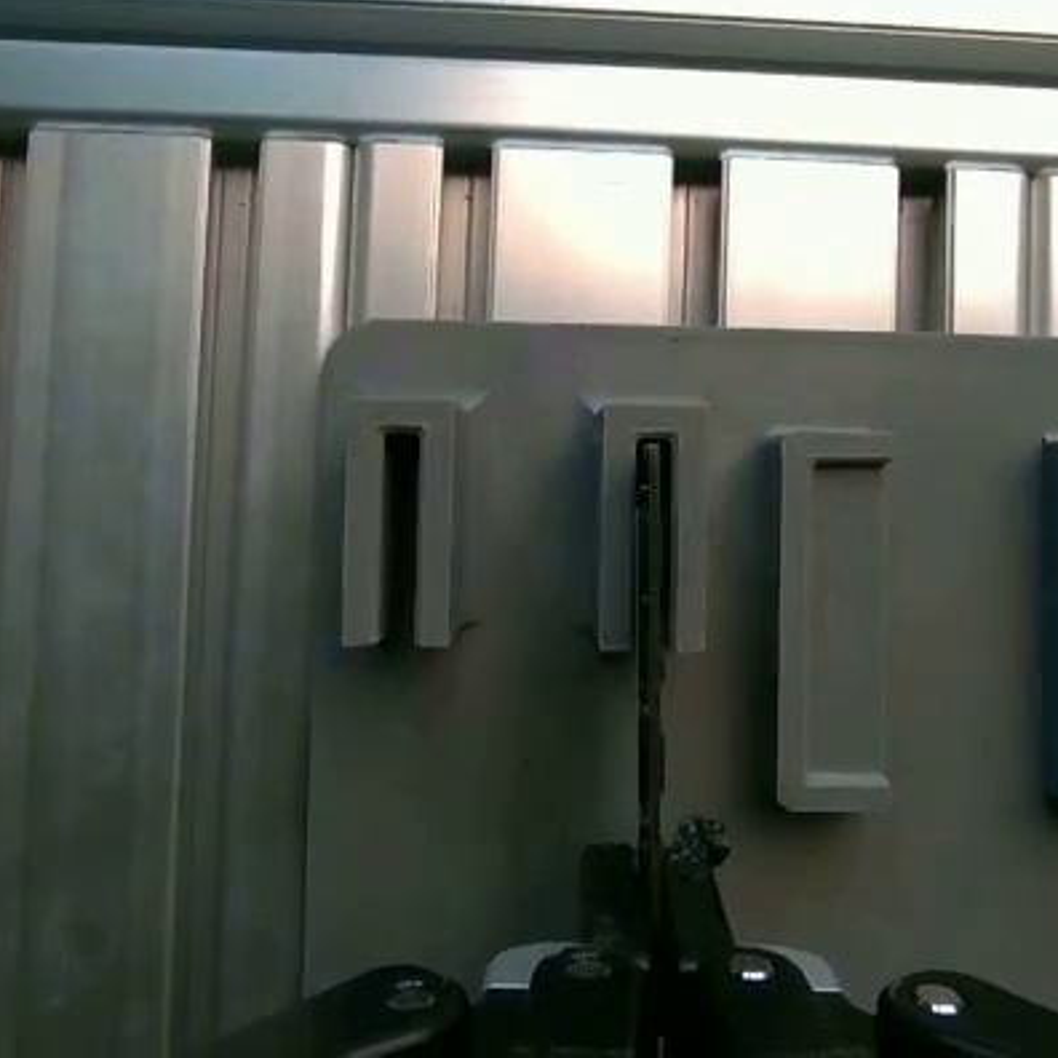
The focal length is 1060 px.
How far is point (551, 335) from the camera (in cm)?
17.3
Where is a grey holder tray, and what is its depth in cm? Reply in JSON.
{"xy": [522, 848], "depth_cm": 17.0}
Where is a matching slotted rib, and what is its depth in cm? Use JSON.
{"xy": [404, 538], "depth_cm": 16.0}
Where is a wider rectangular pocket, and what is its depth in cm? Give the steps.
Pixel: (832, 618)
Edges: (833, 810), (836, 431)
Span in pixels = sqrt((836 - 833)^2 + (810 - 431)^2) = 379 px
Real span: about 5.8 cm
Distance from the camera = focal length * real span / span in pixels = 1060 * 5.8 / 379 = 16.2 cm
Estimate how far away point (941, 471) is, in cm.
17.3
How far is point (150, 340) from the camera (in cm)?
17.6
